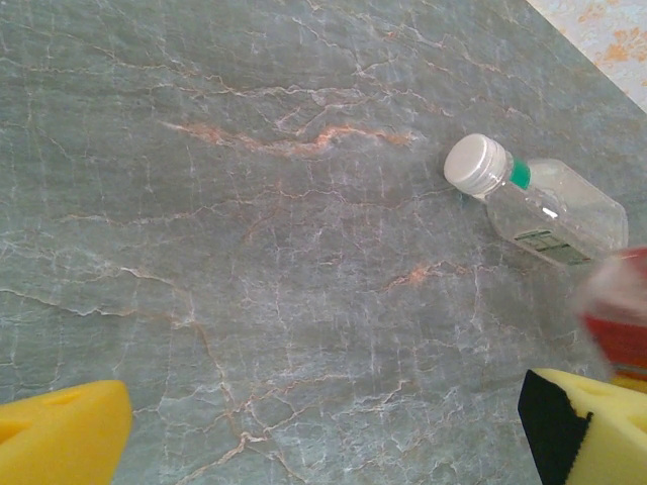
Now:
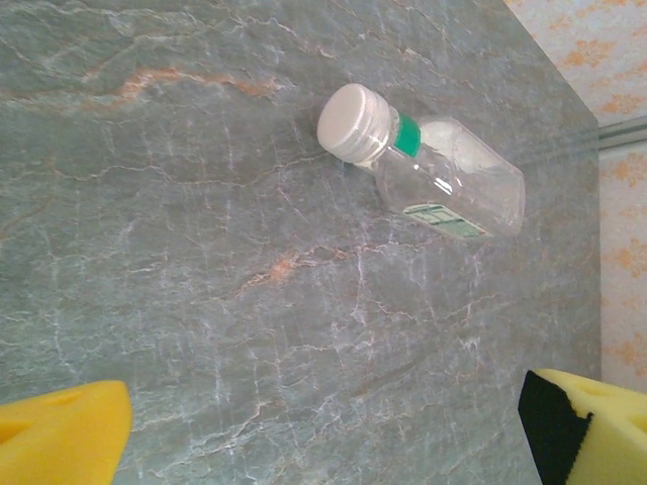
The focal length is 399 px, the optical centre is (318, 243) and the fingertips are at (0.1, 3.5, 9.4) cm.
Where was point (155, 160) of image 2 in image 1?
[335, 187]
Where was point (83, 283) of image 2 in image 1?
[292, 267]
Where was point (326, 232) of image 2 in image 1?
[449, 250]
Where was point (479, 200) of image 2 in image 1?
[584, 227]
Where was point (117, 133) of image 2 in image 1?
[314, 168]
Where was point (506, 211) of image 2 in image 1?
[611, 239]
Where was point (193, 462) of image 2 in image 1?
[355, 415]
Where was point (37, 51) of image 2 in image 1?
[274, 116]
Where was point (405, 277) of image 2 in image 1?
[515, 296]
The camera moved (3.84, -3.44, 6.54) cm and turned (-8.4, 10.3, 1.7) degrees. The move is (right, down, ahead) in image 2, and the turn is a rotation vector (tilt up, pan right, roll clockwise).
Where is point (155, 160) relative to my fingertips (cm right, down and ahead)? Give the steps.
In image 1: (335, 187)
Lens distortion: small
With the camera's turn undone = (335, 187) rotated by (8.4, -10.3, -1.7) degrees = (260, 125)
Disparity in x = 260 - 155 = 105 px
Pixels from centre = 260 - 318 = -58 px
Depth = (focal length * move right - pixels from centre * move ahead) / disparity = (399 * 3.84 - (-58) * 6.54) / 105 = (1532.16 - (-379.32)) / 105 = 1911.48 / 105 = 18.2 cm
Right of the camera = (x - centre x) * depth / focal length = (155 - 318) * 18.2 / 399 = -7.4 cm
Down from the camera = (y - centre y) * depth / focal length = (160 - 243) * 18.2 / 399 = -3.8 cm
Offset = (right, down, depth) - fingertips = (-7.4, -3.8, 18.2) - (0.1, 3.5, 9.4) = (-7.5, -7.3, 8.8) cm
Would closing now pinch that exact spot? no
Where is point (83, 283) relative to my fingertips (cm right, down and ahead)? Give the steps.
In image 1: (292, 267)
Lens distortion: small
With the camera's turn undone = (292, 267) rotated by (8.4, -10.3, -1.7) degrees = (218, 210)
Disparity in x = 218 - 83 = 135 px
Pixels from centre = 218 - 318 = -100 px
Depth = (focal length * move right - pixels from centre * move ahead) / disparity = (399 * 3.84 - (-100) * 6.54) / 135 = (1532.16 - (-654)) / 135 = 2186.16 / 135 = 16.2 cm
Right of the camera = (x - centre x) * depth / focal length = (83 - 318) * 16.2 / 399 = -9.5 cm
Down from the camera = (y - centre y) * depth / focal length = (283 - 243) * 16.2 / 399 = 1.6 cm
Offset = (right, down, depth) - fingertips = (-9.5, 1.6, 16.2) - (0.1, 3.5, 9.4) = (-9.6, -1.9, 6.8) cm
Would closing now pinch that exact spot? no
